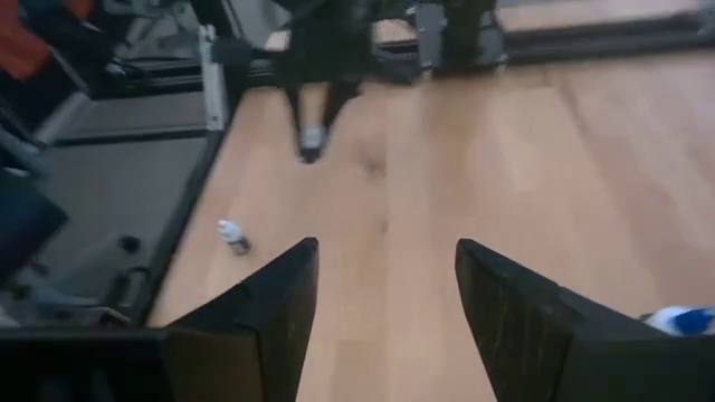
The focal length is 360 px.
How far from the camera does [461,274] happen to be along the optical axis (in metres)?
0.103

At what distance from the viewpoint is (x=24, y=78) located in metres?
2.107

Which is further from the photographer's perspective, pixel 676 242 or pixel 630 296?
pixel 676 242

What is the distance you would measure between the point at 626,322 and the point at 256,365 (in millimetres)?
63

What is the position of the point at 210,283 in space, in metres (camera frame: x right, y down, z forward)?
(-0.151, 0.087, 0.378)

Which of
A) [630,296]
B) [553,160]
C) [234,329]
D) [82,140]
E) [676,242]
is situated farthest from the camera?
[82,140]

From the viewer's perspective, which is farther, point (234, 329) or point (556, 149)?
point (556, 149)

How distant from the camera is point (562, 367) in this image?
62 mm

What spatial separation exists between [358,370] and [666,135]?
435mm

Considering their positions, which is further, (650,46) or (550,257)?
(650,46)

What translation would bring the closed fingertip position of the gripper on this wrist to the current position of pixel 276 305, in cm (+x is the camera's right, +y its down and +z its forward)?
(-2.5, 0.1, -4.3)

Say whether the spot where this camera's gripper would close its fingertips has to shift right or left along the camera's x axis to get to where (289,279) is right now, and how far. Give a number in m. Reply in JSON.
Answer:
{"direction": "left", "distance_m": 0.025}

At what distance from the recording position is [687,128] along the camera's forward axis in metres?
0.422

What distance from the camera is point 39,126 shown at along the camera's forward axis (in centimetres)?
219.1

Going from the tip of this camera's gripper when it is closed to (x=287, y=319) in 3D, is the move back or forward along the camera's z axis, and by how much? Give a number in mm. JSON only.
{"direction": "back", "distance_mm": 36}

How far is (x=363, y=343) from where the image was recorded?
1.044ft

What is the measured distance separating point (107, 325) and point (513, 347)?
0.360 m

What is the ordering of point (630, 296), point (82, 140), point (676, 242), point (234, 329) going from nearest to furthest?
1. point (234, 329)
2. point (630, 296)
3. point (676, 242)
4. point (82, 140)

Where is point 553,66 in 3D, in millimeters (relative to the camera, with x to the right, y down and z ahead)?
(291, -197, 534)

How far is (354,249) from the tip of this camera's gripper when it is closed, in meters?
0.274

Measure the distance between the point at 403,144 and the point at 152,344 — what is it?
453mm

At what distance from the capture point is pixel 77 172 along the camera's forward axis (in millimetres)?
1941

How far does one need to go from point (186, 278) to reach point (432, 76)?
0.441 m

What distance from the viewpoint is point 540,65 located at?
0.541 m

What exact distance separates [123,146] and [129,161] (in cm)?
16.8

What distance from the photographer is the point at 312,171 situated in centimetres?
46.3

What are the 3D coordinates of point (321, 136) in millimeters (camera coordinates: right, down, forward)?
(-34, -61, 353)
